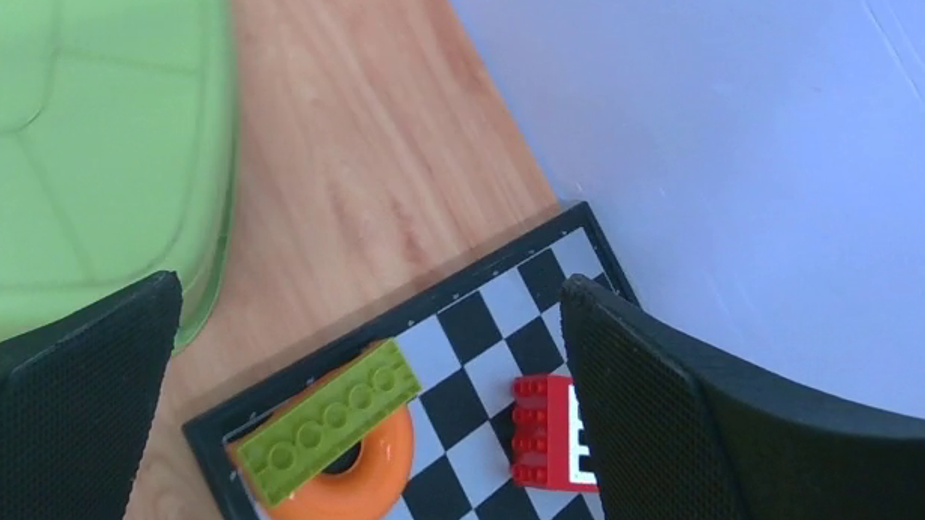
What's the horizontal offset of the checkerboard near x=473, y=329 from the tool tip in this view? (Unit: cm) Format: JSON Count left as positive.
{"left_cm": -5}
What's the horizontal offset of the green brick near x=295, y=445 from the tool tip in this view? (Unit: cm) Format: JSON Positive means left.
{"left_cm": 4}
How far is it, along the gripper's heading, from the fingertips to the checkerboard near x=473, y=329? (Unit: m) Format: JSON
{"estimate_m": 0.12}
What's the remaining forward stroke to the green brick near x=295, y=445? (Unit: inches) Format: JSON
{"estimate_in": 1}
